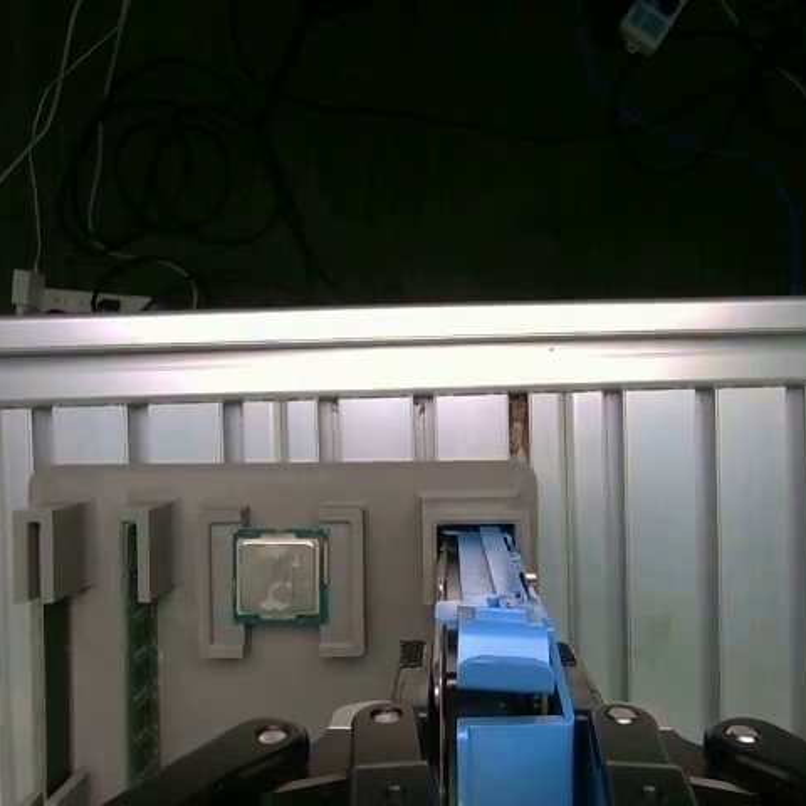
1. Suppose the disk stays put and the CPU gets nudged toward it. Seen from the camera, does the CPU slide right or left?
right
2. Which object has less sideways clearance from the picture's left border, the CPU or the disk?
the CPU
